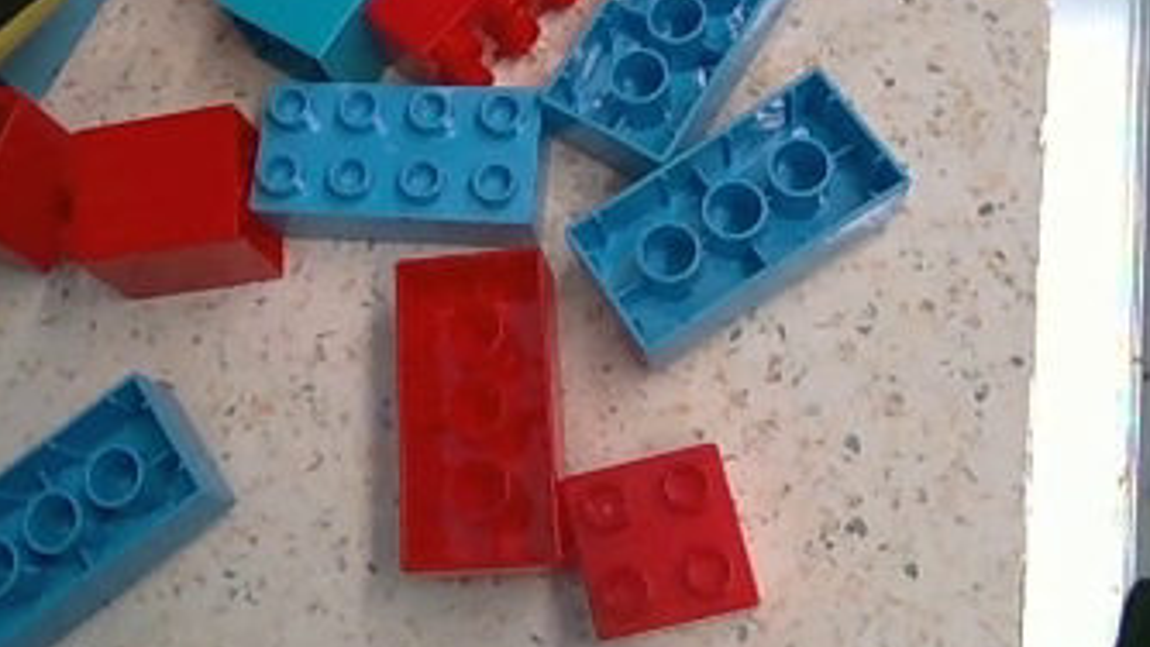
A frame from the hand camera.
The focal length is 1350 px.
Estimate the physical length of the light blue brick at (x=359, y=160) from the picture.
6.2 centimeters

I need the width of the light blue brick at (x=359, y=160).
3.4 centimeters

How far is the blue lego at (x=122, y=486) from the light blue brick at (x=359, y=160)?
8.7 centimeters

